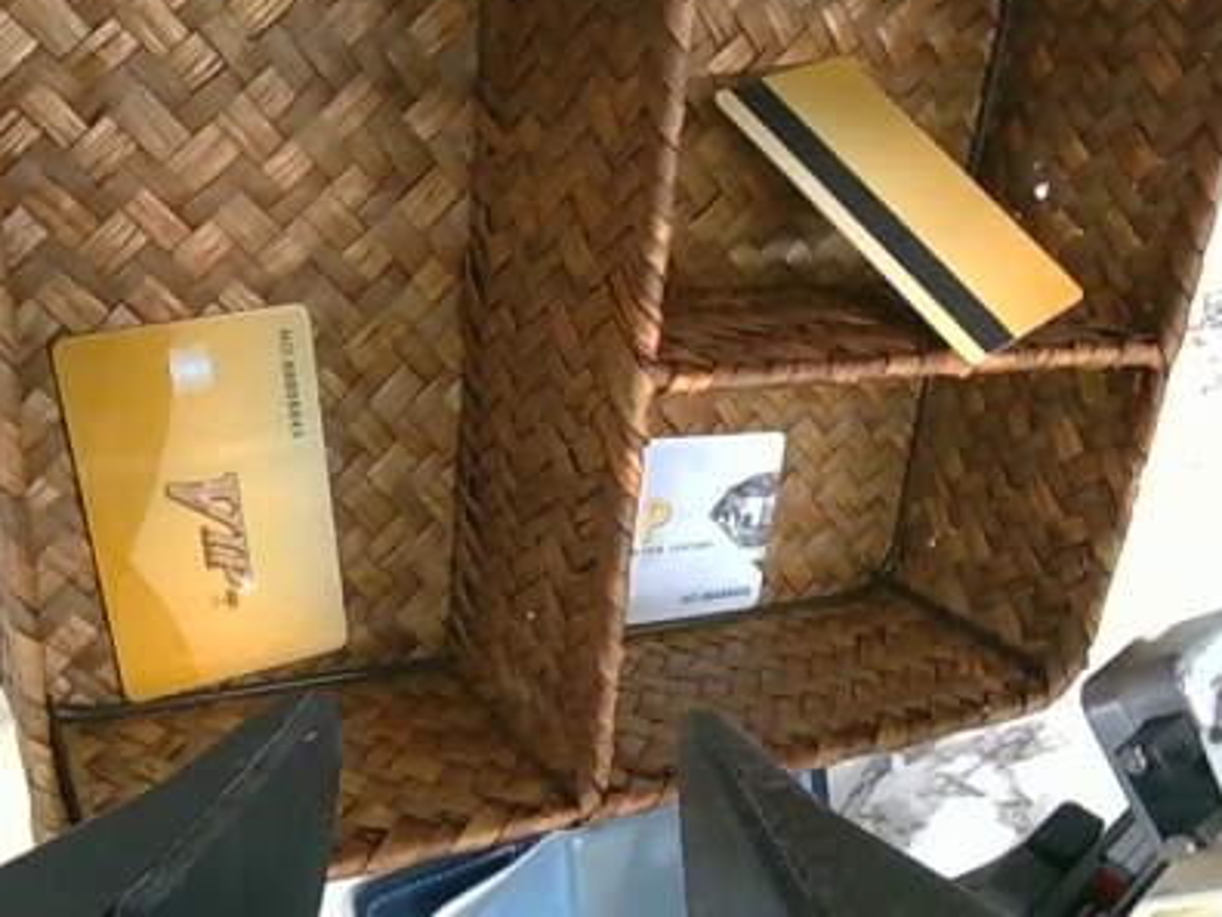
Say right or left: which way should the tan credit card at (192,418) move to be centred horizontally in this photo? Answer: right
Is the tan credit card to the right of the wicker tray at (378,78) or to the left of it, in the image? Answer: left
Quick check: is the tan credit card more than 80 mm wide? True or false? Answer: False
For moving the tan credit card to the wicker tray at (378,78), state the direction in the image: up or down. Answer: up
